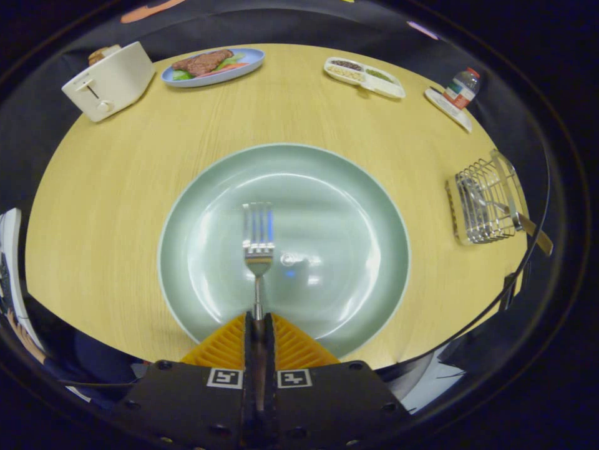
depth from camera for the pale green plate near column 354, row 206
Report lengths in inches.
Approximately 7.1 inches
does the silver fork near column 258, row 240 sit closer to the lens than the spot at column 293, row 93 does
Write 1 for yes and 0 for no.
1
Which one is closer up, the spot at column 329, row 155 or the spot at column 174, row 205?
The spot at column 174, row 205
